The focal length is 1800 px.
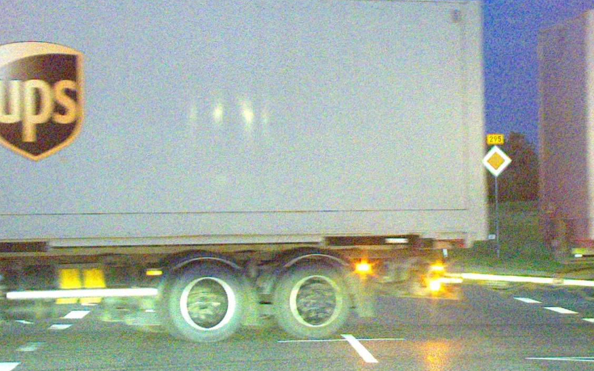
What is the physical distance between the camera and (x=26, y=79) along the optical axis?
19.6m

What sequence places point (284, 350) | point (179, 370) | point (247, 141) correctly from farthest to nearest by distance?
point (247, 141) > point (284, 350) > point (179, 370)

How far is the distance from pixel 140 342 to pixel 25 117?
2.83m

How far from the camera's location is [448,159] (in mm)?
21351

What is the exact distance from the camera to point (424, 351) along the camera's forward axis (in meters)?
19.3

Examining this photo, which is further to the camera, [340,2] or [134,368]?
[340,2]

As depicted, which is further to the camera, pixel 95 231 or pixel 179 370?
pixel 95 231

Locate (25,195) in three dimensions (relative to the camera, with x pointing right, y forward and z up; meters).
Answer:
(-2.96, 19.61, -0.11)

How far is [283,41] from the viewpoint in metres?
20.7

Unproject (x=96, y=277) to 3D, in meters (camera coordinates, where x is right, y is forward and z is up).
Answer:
(-2.27, 20.30, -1.03)

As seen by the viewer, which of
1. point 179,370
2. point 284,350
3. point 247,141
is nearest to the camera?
point 179,370

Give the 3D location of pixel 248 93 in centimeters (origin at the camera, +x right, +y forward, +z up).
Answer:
(-55, 2054, 104)

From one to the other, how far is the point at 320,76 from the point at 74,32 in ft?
9.63

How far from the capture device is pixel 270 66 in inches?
812

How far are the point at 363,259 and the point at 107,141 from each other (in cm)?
353

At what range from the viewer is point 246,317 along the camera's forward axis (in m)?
20.8

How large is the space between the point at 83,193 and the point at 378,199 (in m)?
3.52

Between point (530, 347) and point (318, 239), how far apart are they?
2709mm

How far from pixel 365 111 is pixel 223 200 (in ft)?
6.59

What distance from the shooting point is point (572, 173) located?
24.0 m

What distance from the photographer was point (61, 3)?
19.8 meters

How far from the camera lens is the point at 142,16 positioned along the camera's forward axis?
20143 millimetres
